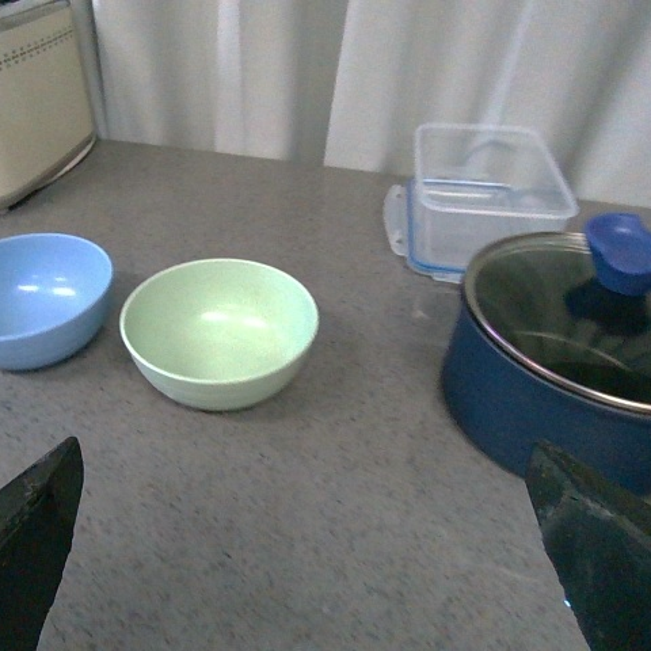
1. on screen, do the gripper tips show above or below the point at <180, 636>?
above
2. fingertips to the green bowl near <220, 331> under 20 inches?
yes
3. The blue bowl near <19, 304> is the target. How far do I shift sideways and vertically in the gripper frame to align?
left by 19.5 centimeters and down by 12.9 centimeters
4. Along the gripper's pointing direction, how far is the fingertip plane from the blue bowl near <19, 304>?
about 31.2 centimeters
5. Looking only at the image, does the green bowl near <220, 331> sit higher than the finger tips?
yes
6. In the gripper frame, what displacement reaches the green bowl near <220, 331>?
left by 3.2 centimeters, down by 13.7 centimeters and forward by 28.3 centimeters
